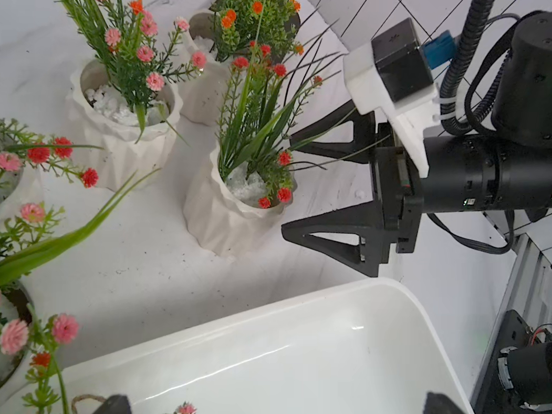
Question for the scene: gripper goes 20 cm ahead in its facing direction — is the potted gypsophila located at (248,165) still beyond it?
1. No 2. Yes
2.

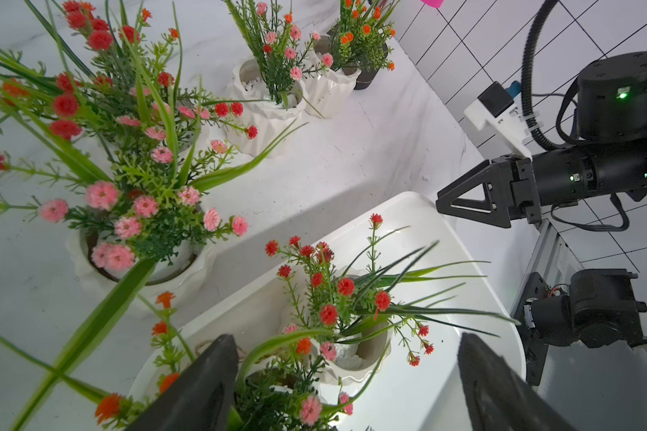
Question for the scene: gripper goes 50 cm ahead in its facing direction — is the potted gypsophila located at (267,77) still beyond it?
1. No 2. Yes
1.

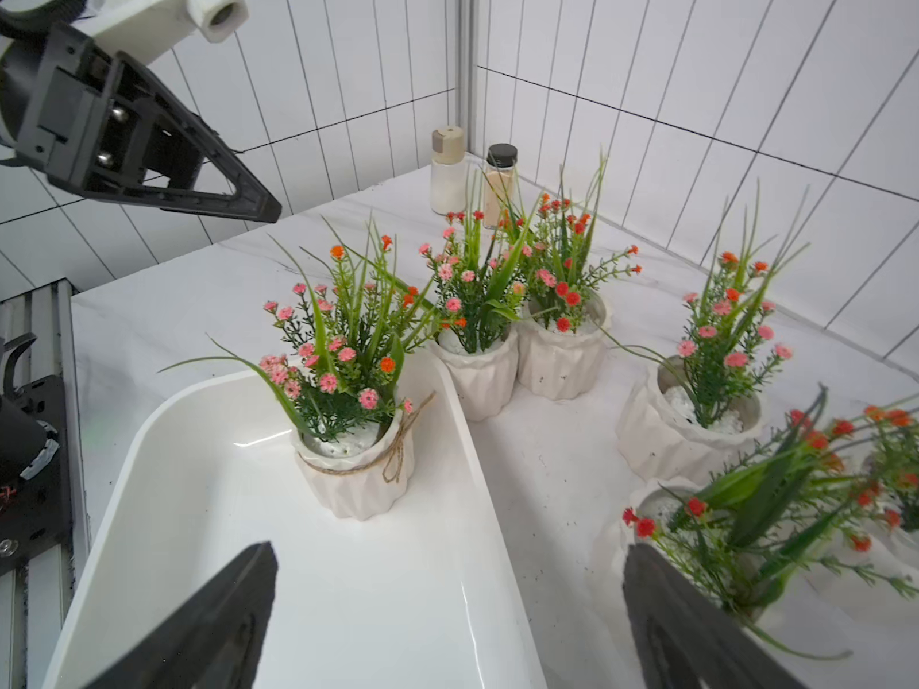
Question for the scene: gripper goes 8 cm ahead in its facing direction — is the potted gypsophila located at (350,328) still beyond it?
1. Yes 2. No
1.

